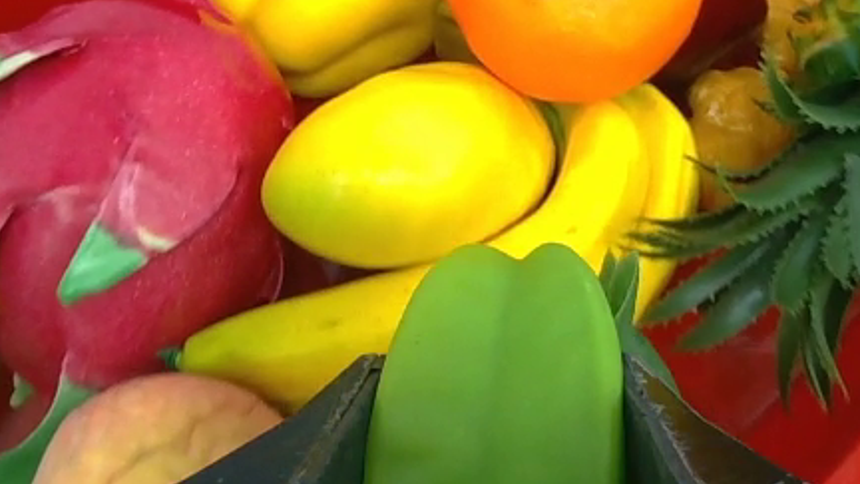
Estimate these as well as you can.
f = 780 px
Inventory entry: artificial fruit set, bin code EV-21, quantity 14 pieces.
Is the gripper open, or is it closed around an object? Closed around an object
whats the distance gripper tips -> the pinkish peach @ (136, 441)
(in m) 0.083
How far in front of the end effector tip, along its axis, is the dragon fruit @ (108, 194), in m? 0.050
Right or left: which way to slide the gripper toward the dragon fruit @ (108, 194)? left
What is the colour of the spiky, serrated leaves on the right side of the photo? Green
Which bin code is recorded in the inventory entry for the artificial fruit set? EV-21
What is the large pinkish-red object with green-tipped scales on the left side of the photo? It is a dragon fruit.
